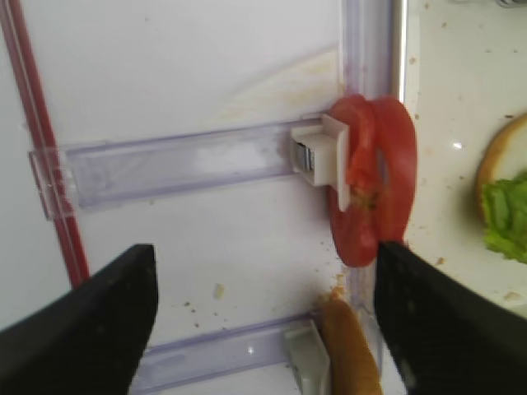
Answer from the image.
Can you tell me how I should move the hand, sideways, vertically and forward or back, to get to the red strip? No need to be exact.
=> Left 117 mm, then up 72 mm, then forward 101 mm.
